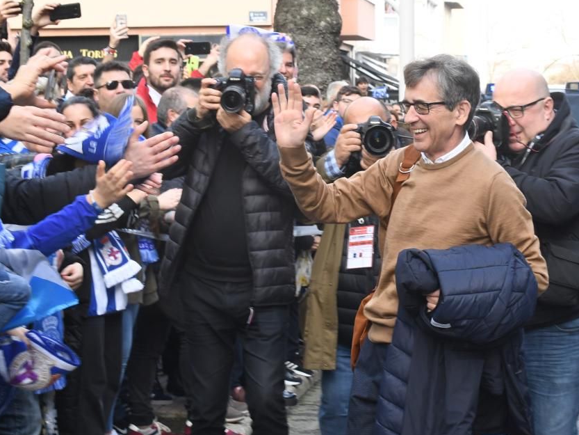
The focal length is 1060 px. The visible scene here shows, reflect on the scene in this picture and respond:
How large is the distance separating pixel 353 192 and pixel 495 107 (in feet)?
2.89

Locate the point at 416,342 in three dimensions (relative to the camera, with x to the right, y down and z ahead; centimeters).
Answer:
(46, 45, 382)

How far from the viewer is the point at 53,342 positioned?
162 inches

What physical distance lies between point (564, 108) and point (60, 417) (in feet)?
9.66

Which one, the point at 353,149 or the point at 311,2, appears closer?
the point at 353,149

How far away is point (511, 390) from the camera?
12.8 ft

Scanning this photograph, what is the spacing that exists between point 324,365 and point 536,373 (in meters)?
1.02

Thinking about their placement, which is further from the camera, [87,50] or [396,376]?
[87,50]

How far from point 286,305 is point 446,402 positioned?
1.52m

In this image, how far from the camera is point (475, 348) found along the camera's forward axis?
12.4ft

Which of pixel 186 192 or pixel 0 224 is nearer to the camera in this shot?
pixel 0 224

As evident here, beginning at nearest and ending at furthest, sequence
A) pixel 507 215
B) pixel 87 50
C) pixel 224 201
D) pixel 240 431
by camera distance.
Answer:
pixel 507 215 → pixel 224 201 → pixel 240 431 → pixel 87 50

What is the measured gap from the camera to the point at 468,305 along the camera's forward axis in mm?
3632

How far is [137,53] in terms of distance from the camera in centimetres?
969

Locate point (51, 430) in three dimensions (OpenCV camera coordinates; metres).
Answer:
(-1.11, 0.99, 4.93)

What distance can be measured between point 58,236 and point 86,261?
1232 millimetres

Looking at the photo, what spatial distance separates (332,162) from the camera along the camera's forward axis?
5.31 meters

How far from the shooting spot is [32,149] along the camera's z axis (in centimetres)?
400

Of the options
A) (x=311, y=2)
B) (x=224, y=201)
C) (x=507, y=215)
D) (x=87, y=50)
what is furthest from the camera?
(x=87, y=50)

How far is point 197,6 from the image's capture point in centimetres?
2376

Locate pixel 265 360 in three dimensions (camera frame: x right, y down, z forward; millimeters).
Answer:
(-117, 686, 5085)

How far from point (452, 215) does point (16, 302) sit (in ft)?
5.24

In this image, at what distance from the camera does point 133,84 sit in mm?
7051
